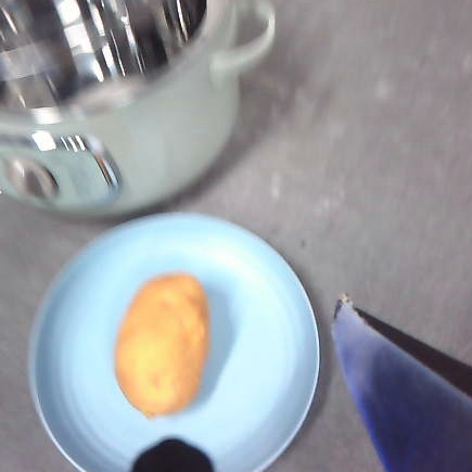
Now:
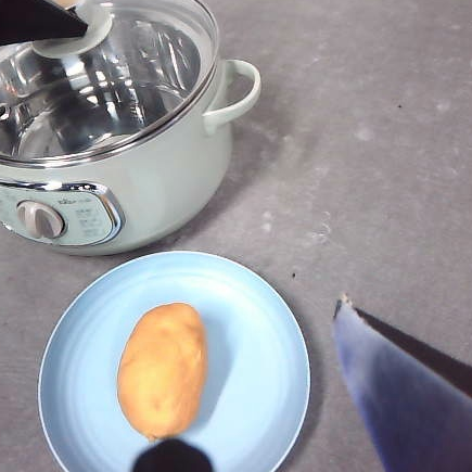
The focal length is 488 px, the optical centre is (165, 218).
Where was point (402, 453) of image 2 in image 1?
on the gripper
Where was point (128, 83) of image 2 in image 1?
[126, 25]
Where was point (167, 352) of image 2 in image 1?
[167, 327]
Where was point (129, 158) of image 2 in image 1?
[129, 113]
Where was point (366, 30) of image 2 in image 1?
out of view
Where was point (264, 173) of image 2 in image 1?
[273, 130]
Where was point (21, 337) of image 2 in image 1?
[11, 304]
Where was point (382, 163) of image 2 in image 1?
[403, 122]
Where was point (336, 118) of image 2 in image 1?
[354, 71]
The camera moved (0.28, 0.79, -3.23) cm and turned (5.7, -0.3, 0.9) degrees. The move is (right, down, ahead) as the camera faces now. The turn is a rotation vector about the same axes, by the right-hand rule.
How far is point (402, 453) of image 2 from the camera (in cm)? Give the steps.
Match in image 1: it moves with the camera, so can't triangulate
Estimated depth ≈ 10.3 cm
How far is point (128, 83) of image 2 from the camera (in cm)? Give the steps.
Match in image 1: (126, 25)
Lens distortion: small
With the camera's turn undone = (126, 25) rotated by (-5.7, 0.3, -0.9) degrees = (127, 80)
Disparity in y = 80 - 83 = -3 px, too small to triangulate
Estimated depth ≈ 51.5 cm
